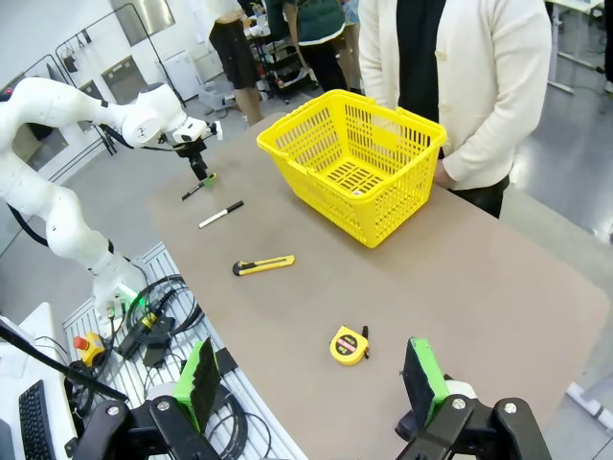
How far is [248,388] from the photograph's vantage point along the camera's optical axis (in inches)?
28.95

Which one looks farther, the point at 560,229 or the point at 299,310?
the point at 560,229

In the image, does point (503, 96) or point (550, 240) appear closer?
point (503, 96)

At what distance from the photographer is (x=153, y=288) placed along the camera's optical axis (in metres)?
0.995

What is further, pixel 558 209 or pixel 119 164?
pixel 119 164

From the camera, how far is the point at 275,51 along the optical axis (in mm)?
3008

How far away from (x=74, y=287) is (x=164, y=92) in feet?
7.129

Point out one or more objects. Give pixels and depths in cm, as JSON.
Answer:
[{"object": "tape measure", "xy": [347, 346], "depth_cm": 57.3}]

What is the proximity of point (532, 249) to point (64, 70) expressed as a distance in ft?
14.578

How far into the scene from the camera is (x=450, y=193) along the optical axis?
0.810 m

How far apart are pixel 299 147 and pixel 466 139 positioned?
402 millimetres

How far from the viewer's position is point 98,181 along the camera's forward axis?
10.759 ft

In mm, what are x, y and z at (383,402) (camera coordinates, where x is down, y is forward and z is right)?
(265, 517, 125)

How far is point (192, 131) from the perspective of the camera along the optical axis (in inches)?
34.26

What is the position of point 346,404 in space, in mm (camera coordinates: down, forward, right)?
(274, 530, 65)

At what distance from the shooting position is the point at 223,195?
0.976m

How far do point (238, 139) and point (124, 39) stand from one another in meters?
3.459

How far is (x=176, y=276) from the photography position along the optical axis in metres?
1.007
